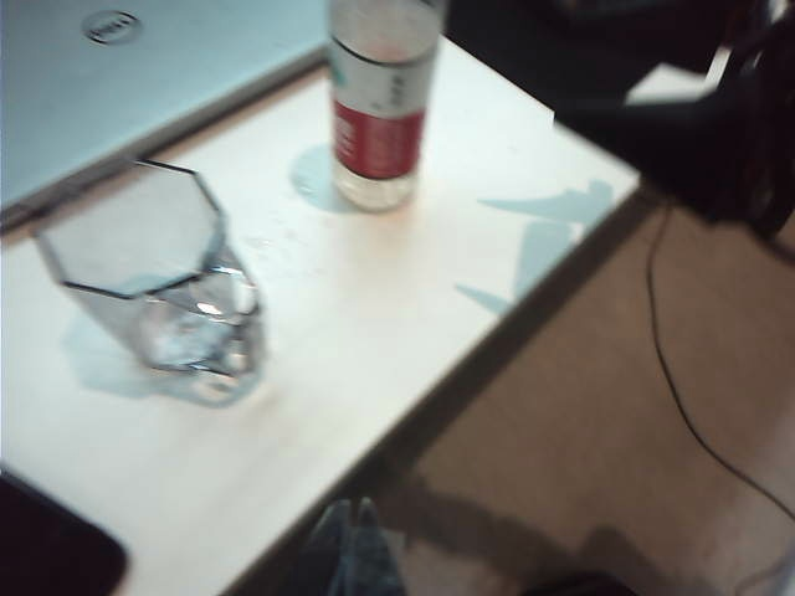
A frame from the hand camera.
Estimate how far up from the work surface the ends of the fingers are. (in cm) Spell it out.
Twenty-two centimetres
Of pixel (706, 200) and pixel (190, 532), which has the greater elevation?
Pixel (706, 200)
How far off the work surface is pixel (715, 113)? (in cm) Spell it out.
Eighteen centimetres
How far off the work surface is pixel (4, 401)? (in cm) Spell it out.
Zero centimetres
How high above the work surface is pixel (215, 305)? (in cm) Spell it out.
Eight centimetres
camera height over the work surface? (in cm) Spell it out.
Thirty-three centimetres
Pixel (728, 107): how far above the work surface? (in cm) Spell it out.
Eighteen centimetres
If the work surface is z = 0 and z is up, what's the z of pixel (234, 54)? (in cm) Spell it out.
Two centimetres
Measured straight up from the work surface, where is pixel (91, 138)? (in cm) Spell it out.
Two centimetres
